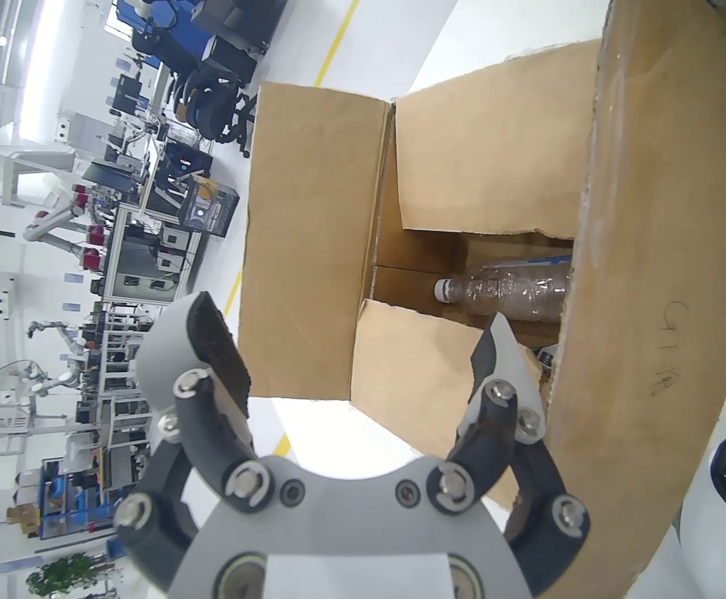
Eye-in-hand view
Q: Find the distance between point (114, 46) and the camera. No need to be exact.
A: Approximately 409 centimetres
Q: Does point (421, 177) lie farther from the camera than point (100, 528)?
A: No
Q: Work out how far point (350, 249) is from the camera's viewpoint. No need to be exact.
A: Approximately 28 centimetres
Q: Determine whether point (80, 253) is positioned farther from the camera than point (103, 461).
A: No
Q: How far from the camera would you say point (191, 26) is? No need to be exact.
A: Approximately 274 centimetres
